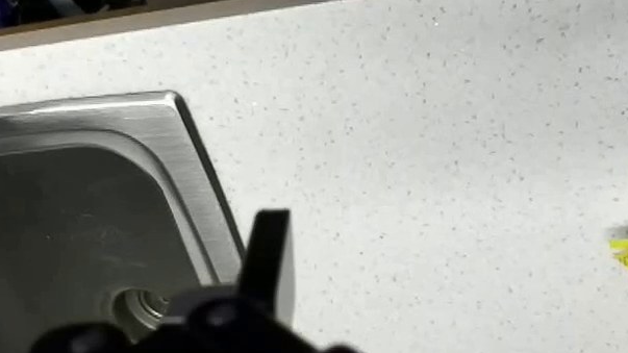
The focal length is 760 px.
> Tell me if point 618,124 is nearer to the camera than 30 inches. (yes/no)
Yes
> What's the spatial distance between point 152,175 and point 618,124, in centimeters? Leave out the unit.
32.2
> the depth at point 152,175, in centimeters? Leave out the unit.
56.3
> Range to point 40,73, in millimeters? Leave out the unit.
540
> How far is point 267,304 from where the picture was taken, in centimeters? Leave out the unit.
12.6
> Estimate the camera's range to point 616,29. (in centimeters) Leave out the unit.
41.3
